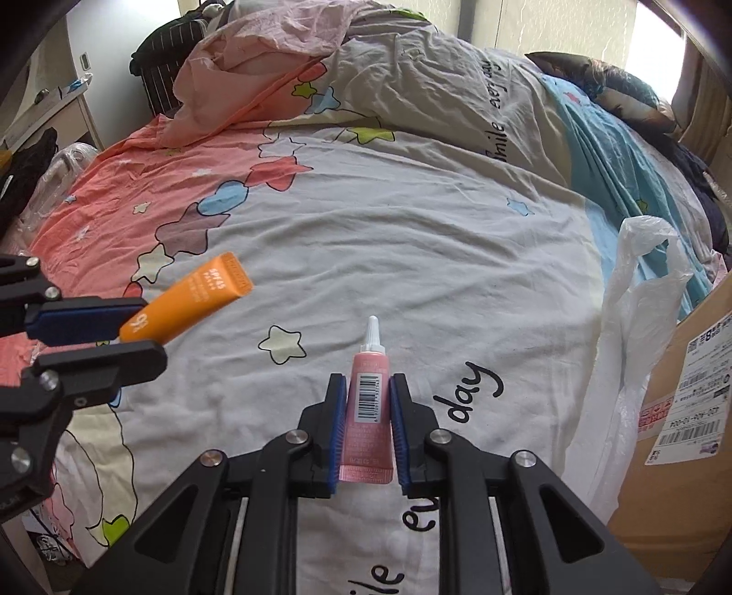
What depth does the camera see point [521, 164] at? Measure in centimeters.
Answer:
30.1 cm.
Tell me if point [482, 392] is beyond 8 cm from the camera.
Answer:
Yes.
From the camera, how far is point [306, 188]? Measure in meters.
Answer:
0.269 m.
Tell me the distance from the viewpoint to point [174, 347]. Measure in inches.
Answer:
7.0 in.
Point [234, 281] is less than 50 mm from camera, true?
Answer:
No.
